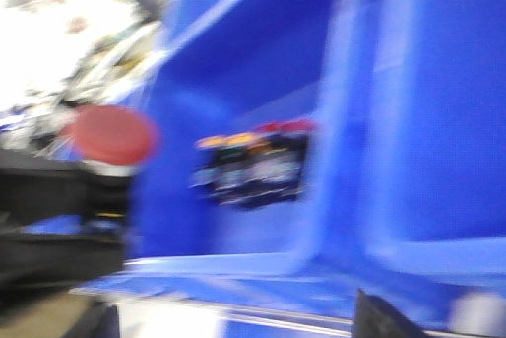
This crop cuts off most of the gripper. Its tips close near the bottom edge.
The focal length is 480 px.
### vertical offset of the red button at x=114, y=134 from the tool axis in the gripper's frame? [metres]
The gripper should go 0.026 metres up.

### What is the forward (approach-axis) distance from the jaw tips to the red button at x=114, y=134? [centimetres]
I'd say 10.4 centimetres.

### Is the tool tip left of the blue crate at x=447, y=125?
yes

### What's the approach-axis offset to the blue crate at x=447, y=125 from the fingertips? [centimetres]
Looks like 19.2 centimetres.

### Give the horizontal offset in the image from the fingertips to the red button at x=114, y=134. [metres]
0.051 metres to the left.

